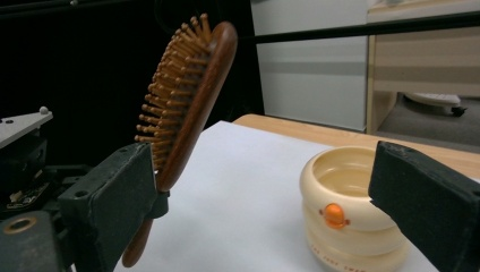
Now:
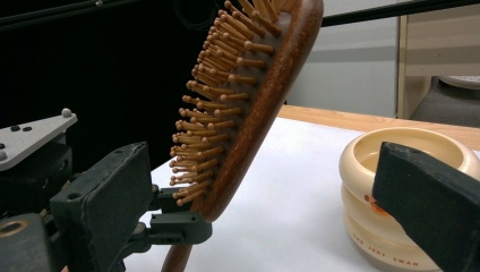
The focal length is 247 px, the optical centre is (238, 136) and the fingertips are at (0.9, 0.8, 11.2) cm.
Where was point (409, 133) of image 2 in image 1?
[362, 151]
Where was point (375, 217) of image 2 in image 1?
[330, 230]
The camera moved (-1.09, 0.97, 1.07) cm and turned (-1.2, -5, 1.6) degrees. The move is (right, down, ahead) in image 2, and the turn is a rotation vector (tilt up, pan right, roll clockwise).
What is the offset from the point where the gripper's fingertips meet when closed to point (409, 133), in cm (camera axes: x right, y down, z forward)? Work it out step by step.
In image 1: (362, 151)
Lens distortion: small
Corrected for the turn = (362, 151) rotated by (1.2, 5, -1.6) degrees = (390, 142)
Disparity in x = 390 - 409 = -19 px
Pixels from centre = 390 - 238 = 152 px
Depth = (focal length * move right - pixels from centre * move ahead) / disparity = (247 * (-1.09) - 152 * 1.07) / (-19) = (-269.23 - 162.64) / (-19) = -431.87 / (-19) = 22.7 cm
Right of the camera ~ 15.9 cm
Down from the camera ~ -0.3 cm
Offset = (right, down, depth) - fingertips = (15.9, -0.3, 22.7) - (0.9, 0.8, 11.2) = (15.0, -1.1, 11.5) cm
Would the fingertips close on that exact spot? no
